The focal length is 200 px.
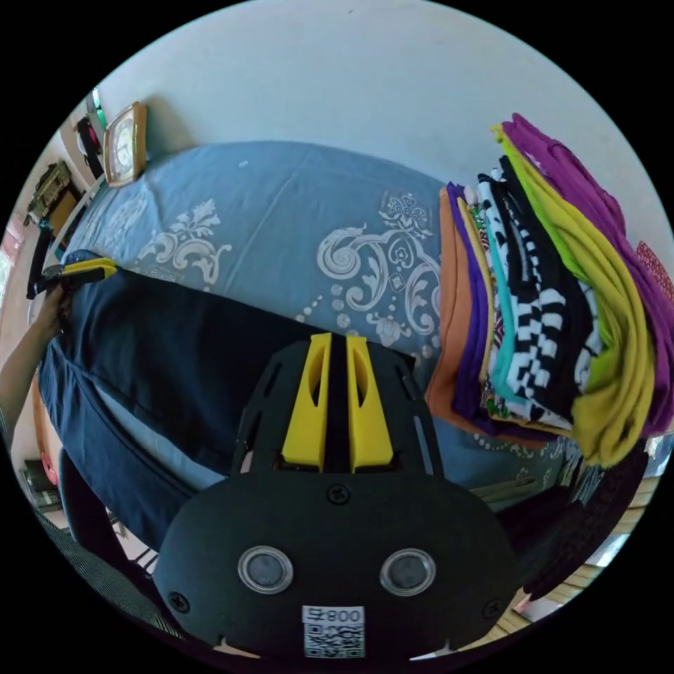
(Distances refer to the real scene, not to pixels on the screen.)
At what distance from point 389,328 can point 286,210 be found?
307 mm

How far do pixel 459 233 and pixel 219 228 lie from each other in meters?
0.462

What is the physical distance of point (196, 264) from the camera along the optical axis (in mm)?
300

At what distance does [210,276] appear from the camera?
29.7 cm

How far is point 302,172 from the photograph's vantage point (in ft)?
1.206

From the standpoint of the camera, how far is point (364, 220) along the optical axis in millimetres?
343

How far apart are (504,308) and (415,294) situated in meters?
0.164

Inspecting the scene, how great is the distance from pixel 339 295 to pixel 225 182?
449mm

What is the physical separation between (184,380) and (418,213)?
553 mm

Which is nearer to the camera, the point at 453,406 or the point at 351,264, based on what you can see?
the point at 453,406

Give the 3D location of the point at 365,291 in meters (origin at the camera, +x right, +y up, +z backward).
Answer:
(0.039, 0.084, -0.309)

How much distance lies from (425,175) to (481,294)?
46.5 cm

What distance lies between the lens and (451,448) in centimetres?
25.9

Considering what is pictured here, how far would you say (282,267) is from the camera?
1.011 ft

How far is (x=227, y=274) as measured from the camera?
29.9 centimetres

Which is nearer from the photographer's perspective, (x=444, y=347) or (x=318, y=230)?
(x=444, y=347)

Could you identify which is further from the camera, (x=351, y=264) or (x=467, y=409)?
(x=351, y=264)

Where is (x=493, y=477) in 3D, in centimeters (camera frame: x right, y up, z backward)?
(28.7, -25.2, -24.9)

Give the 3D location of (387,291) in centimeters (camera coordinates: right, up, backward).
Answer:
(7.7, 8.6, -31.3)

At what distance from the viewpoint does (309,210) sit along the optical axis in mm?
340

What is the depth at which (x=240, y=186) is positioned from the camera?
0.347 meters
